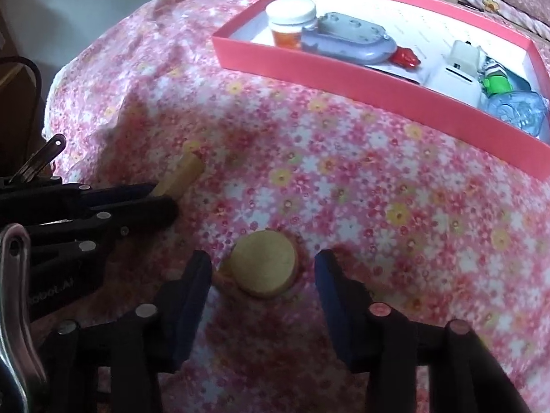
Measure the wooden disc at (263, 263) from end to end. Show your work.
Physical span ≈ 3.2 cm
Opposite edges: (244, 291), (284, 234)
Span in the image = √((284 - 244)² + (291 - 234)²) = 70 px
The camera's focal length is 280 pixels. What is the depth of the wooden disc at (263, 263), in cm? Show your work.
Depth = focal length · physical span / span in the image = 280 · 3.2 / 70 = 12.8 cm
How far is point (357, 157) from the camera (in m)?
0.154
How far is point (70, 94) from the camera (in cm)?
26.3
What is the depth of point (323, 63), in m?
0.167
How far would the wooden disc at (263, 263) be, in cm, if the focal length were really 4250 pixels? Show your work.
Depth = focal length · physical span / span in the image = 4250 · 3.2 / 70 = 194.3 cm
